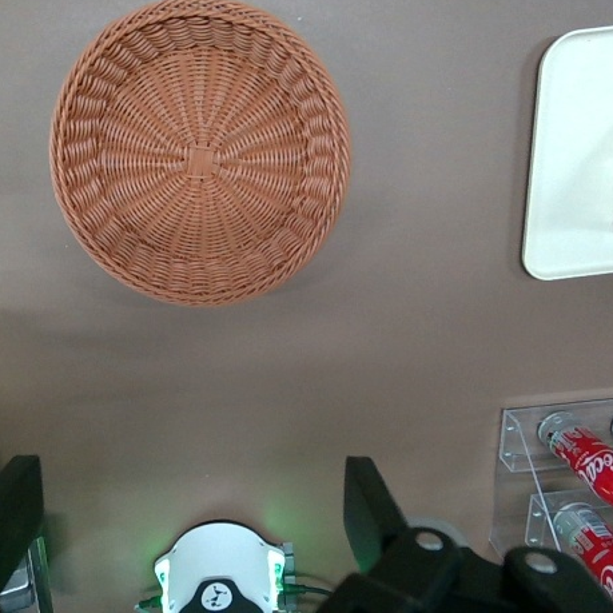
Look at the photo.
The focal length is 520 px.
(1) To aim at the reddish-brown wicker basket seen at [200, 128], must I shift up or down in what my camera sees?
A) down B) up
Solution: B) up
(2) How much more forward travel do the fingers need to be level with the reddish-brown wicker basket seen at [200, 128]?
A) 716 mm B) 404 mm
Solution: B) 404 mm
